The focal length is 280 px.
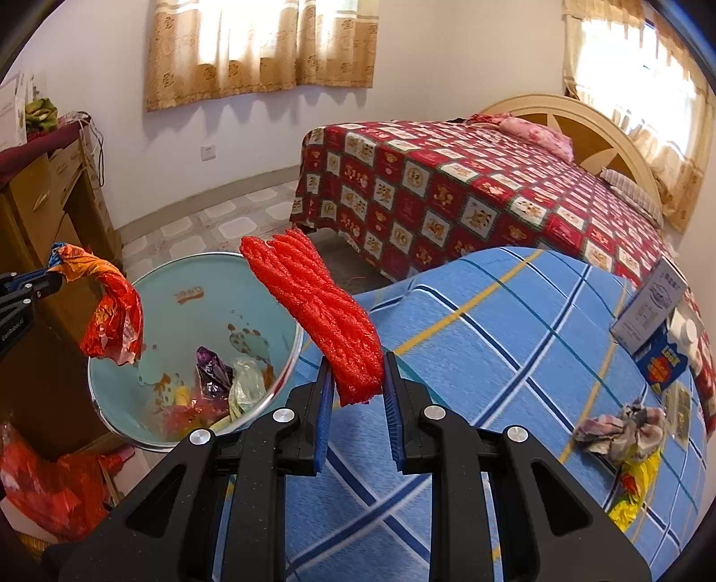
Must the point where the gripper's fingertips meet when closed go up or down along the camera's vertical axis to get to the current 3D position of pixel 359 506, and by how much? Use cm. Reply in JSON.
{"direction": "down", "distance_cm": 8.0}

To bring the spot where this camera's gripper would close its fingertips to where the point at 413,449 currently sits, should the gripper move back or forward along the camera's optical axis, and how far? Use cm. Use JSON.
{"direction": "back", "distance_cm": 6.4}

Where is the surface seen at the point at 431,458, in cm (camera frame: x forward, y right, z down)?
(6.3, 2.1, 4.4)

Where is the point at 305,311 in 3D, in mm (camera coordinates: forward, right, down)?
(123, -22, 8)

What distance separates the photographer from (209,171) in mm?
1406

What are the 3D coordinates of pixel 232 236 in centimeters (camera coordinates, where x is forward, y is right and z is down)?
(132.6, -63.5, -30.2)

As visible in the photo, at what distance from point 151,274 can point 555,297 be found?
0.471 m

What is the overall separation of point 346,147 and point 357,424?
861mm

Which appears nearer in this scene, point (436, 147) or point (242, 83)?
point (436, 147)

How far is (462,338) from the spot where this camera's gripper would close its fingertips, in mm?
121

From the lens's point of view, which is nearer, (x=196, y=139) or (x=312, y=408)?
(x=312, y=408)

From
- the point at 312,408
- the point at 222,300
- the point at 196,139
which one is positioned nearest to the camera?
the point at 312,408

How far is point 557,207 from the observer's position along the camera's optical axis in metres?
0.523

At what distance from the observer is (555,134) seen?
55.22 inches

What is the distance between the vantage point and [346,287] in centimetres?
112.0

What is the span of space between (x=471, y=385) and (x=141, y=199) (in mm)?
1754

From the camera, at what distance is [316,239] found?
1324 mm

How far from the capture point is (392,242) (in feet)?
2.814

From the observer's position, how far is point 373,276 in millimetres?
1169

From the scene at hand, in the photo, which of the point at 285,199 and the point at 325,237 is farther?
the point at 285,199

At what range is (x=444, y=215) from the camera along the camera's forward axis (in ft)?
2.172

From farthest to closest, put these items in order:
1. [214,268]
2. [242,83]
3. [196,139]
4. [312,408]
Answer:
[196,139]
[242,83]
[214,268]
[312,408]

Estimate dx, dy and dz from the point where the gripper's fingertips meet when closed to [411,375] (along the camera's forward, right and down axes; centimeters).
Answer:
(5.4, 3.9, 2.0)

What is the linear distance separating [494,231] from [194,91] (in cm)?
152.0

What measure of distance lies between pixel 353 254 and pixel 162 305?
1.041 meters

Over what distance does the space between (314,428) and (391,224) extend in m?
0.802

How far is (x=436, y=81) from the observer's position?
2.087m
